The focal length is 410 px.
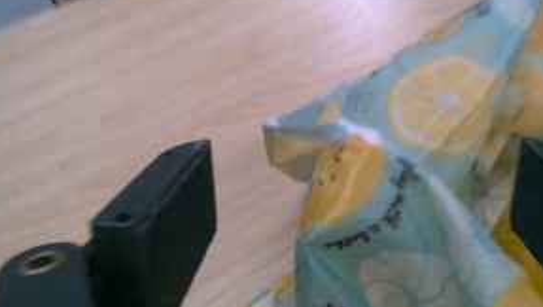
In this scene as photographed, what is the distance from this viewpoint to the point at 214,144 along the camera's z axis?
29.1 centimetres

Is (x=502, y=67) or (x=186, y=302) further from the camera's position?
(x=186, y=302)

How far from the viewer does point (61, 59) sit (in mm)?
380

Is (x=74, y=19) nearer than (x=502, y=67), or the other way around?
(x=502, y=67)

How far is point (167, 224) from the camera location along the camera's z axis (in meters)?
0.076

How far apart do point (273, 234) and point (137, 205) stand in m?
0.177

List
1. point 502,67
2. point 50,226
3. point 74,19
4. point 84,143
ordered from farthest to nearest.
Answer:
point 74,19 → point 84,143 → point 50,226 → point 502,67

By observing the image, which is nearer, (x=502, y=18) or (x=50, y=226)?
(x=502, y=18)

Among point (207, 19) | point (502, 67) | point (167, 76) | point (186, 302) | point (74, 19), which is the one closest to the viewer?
point (502, 67)

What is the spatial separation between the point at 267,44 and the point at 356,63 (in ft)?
0.256

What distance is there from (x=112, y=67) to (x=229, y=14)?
11.0 centimetres

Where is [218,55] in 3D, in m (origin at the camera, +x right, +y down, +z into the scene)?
(-0.043, -0.081, 0.345)

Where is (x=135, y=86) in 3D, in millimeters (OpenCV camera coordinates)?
(-108, -54, 341)

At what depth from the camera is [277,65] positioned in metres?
0.326

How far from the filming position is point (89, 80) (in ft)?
1.167

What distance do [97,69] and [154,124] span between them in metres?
0.092

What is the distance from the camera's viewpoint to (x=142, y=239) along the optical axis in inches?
2.67

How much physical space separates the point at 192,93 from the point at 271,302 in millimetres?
178

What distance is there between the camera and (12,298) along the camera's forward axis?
5.9cm

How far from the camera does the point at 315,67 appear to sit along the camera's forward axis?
1.038ft

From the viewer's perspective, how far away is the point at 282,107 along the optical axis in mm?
299

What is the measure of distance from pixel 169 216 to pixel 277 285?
0.510ft

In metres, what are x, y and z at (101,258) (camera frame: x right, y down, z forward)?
(-0.027, 0.017, 0.069)
